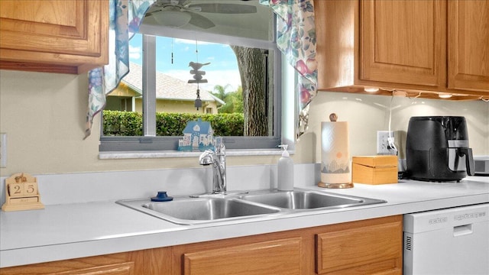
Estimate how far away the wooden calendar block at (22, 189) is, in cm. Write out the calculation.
Endpoints: (1, 206), (44, 206)
Physical size ≈ 15.0 cm
Size in pixels = 44 − 1 = 43 px
Focal length ≈ 470 px
Distance = focal length × physical size / size in pixels = 470 × 15.0 / 43 = 164.0 cm
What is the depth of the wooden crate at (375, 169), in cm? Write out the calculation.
Endpoints: (352, 169), (398, 169)
Physical size ≈ 24.2 cm
Size in pixels = 398 − 352 = 46 px
Distance = focal length × physical size / size in pixels = 470 × 24.2 / 46 = 247.3 cm
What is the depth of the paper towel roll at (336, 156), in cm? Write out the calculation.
Endpoints: (336, 121), (336, 184)
Physical size ≈ 30.2 cm
Size in pixels = 184 − 121 = 63 px
Distance = focal length × physical size / size in pixels = 470 × 30.2 / 63 = 225.3 cm
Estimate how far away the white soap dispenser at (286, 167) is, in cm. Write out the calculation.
Endpoints: (285, 144), (285, 191)
Physical size ≈ 21.5 cm
Size in pixels = 191 − 144 = 47 px
Distance = focal length × physical size / size in pixels = 470 × 21.5 / 47 = 215.0 cm
